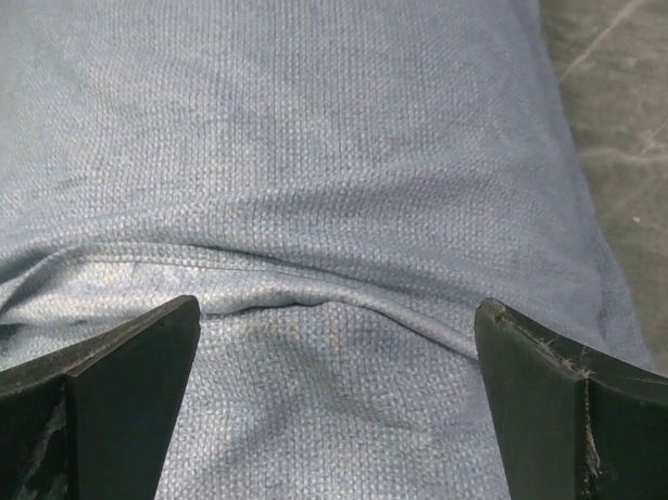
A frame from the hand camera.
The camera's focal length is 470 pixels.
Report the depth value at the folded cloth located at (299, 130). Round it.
Roughly 0.20 m from the viewpoint.
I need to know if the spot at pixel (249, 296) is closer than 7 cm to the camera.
No
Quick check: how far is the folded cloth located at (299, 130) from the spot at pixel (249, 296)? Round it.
roughly 0.07 m
